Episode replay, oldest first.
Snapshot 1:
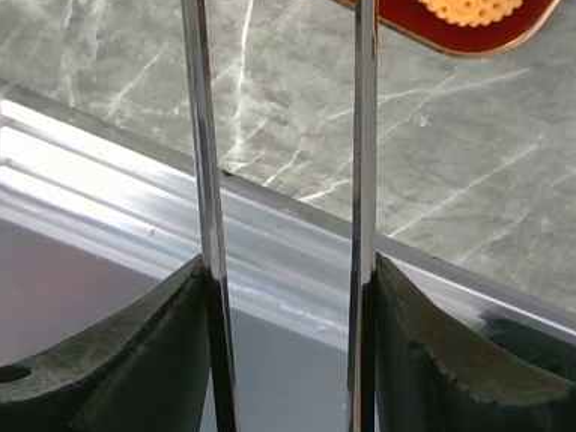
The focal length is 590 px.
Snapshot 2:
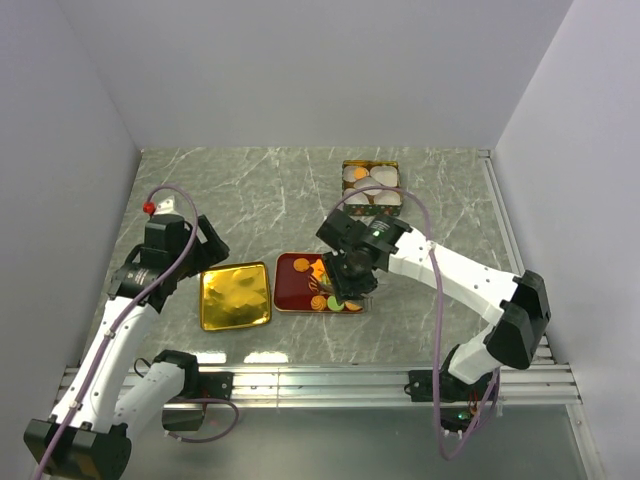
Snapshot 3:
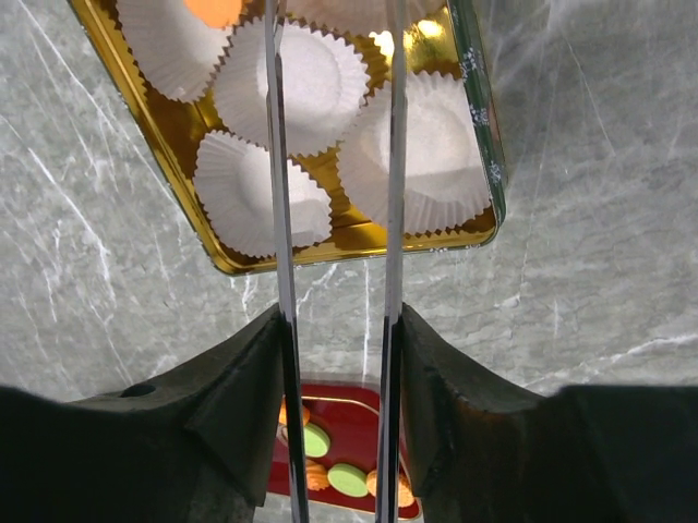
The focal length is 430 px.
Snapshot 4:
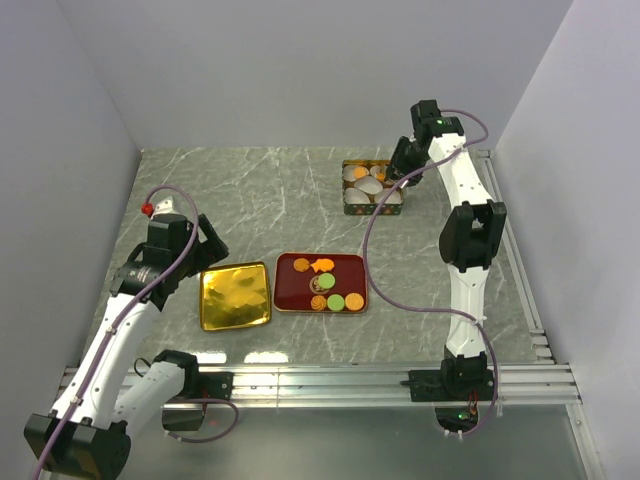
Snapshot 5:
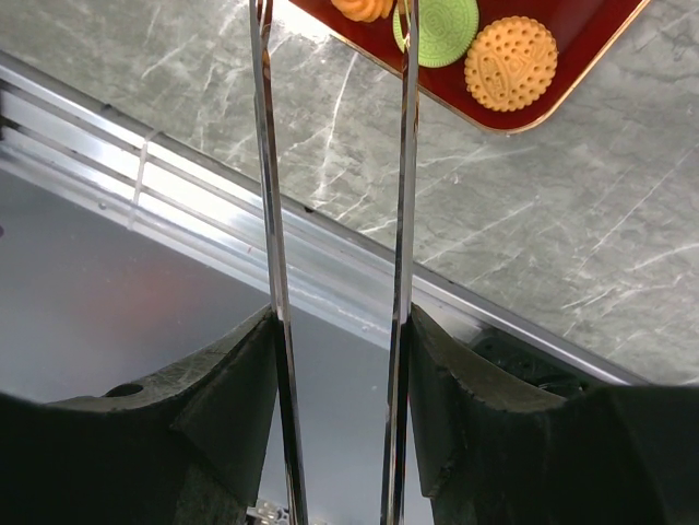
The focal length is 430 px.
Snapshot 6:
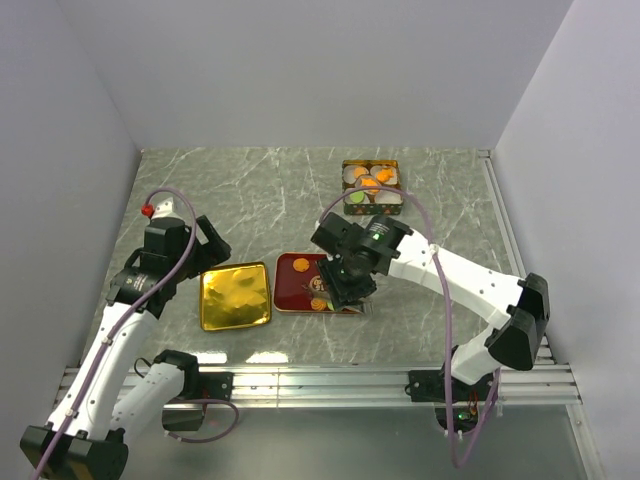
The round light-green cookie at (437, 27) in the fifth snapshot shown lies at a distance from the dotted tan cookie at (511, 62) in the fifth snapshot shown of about 0.04 m.
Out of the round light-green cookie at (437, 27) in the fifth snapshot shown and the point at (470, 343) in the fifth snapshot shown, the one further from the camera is the point at (470, 343) in the fifth snapshot shown.
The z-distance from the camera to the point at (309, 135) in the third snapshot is 0.22 m.
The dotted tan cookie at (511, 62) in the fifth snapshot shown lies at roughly 0.23 m from the camera.
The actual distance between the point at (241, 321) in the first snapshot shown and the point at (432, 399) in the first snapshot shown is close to 0.33 m.
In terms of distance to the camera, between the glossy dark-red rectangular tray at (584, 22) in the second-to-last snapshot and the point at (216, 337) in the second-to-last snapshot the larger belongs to the point at (216, 337) in the second-to-last snapshot.
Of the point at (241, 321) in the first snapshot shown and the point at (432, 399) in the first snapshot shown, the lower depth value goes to the point at (432, 399) in the first snapshot shown.
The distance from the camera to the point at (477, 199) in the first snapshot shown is 0.30 m.
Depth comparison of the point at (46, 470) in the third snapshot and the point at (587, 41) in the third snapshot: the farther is the point at (587, 41) in the third snapshot.
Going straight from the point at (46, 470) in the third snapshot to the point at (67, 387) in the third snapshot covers 0.66 m.
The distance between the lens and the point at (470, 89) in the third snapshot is 0.16 m.
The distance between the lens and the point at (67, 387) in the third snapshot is 0.58 m.
